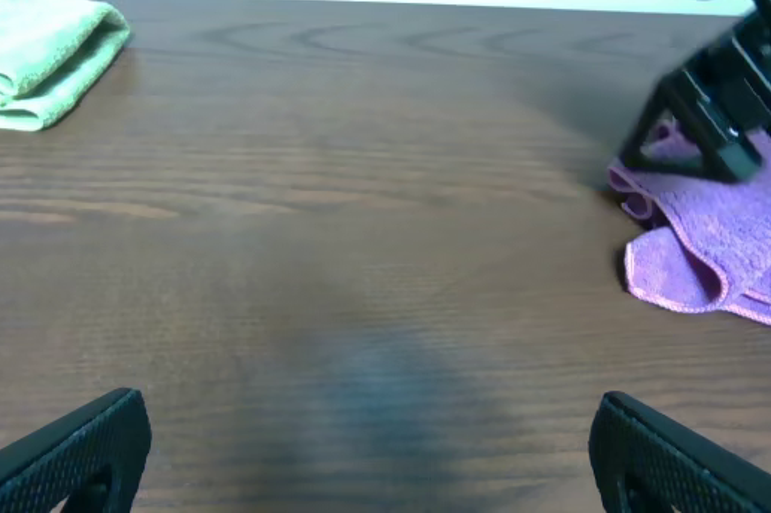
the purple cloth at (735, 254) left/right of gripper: right
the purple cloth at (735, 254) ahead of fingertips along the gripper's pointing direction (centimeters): 18.0
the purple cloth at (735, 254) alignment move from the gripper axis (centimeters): right: 21.7, down: 5.6
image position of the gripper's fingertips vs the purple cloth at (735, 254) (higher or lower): lower
